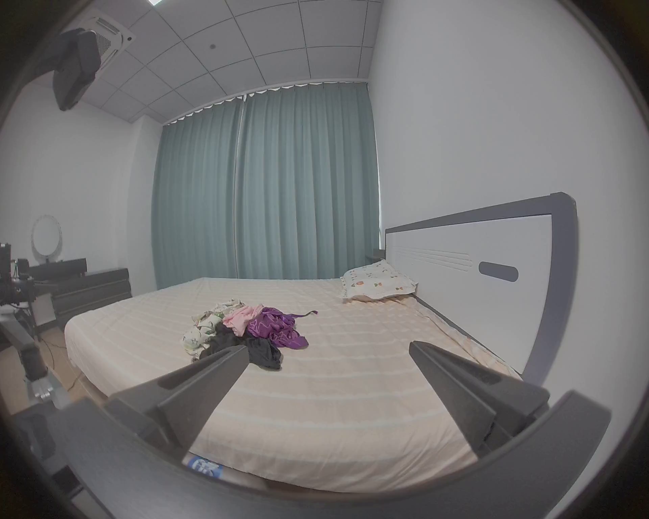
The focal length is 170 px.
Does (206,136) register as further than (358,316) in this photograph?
Yes

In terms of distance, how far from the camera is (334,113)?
176.8 cm

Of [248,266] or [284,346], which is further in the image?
[248,266]

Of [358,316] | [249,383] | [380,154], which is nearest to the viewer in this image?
[249,383]

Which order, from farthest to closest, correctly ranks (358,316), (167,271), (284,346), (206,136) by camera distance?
(167,271) > (206,136) > (358,316) > (284,346)

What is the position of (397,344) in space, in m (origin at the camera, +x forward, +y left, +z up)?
(0.541, -0.252, -0.288)

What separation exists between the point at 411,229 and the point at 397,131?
80.8 centimetres

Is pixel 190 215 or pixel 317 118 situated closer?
pixel 317 118

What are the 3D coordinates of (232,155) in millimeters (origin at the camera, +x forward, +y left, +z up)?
(1883, 1165, 1338)

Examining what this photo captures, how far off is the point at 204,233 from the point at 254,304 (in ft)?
5.593

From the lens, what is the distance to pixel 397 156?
1.184m

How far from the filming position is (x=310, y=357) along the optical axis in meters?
0.502

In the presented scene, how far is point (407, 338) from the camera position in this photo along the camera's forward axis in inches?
22.42

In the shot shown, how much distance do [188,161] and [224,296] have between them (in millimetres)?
2239

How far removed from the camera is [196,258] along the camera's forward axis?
2.082 m

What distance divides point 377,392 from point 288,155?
7.321 feet

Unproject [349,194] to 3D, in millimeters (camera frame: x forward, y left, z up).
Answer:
(1894, -285, 736)

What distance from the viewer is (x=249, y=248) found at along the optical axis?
79.03 inches

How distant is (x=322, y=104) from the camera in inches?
69.34

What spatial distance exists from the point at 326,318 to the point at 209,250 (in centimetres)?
200.8

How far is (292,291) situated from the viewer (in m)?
1.260

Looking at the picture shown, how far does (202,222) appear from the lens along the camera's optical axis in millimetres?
2016

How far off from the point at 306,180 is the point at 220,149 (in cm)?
130.4
